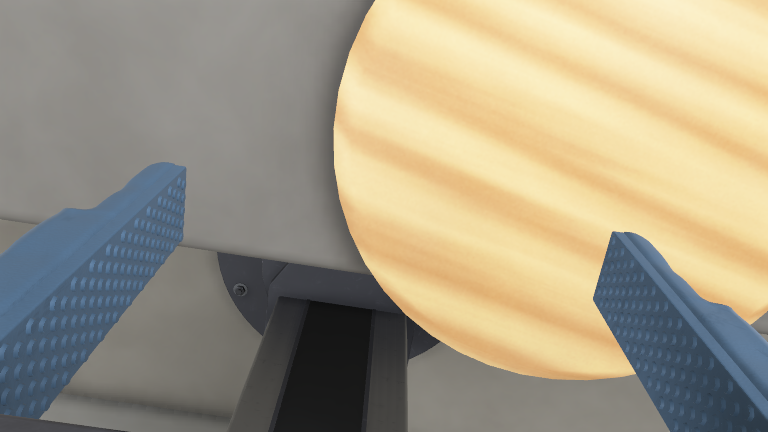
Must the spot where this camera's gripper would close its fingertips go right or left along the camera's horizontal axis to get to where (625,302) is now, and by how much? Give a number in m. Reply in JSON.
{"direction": "right", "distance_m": 0.063}

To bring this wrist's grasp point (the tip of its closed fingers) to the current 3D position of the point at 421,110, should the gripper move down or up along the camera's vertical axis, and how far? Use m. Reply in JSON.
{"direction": "up", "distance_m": 0.059}

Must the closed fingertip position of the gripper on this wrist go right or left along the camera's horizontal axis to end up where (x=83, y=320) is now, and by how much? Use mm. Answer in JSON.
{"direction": "left", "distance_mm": 65}

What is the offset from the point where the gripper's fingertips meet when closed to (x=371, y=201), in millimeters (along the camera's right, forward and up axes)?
(-10, 155, 13)

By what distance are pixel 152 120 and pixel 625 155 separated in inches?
10.12

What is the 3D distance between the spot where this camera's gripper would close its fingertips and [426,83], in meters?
0.152

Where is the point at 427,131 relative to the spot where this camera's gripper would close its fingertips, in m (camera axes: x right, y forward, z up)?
(0.019, 0.141, 0.049)

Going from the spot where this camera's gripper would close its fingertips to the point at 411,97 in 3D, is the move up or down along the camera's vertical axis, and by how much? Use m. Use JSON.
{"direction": "up", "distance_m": 0.066}

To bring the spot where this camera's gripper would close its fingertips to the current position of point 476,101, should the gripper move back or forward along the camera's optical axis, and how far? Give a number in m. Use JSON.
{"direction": "forward", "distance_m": 0.135}

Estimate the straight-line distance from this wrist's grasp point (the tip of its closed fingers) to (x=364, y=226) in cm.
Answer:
16.0

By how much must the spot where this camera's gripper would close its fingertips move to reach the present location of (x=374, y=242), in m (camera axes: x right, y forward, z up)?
(-0.009, 0.163, -0.009)

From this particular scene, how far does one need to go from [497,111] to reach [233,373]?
44.11 inches

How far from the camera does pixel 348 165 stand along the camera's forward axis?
1.173 feet

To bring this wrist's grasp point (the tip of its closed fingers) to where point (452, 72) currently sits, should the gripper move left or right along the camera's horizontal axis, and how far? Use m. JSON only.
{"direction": "right", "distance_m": 0.031}

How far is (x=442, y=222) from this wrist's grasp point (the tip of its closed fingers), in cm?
16.0

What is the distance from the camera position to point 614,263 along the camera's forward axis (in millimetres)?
200

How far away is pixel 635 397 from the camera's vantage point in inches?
52.57

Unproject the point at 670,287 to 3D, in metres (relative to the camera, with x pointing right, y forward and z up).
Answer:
(0.072, 0.170, -0.018)

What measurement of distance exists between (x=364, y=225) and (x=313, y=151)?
0.174 ft

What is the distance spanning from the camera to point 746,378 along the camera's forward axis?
132mm
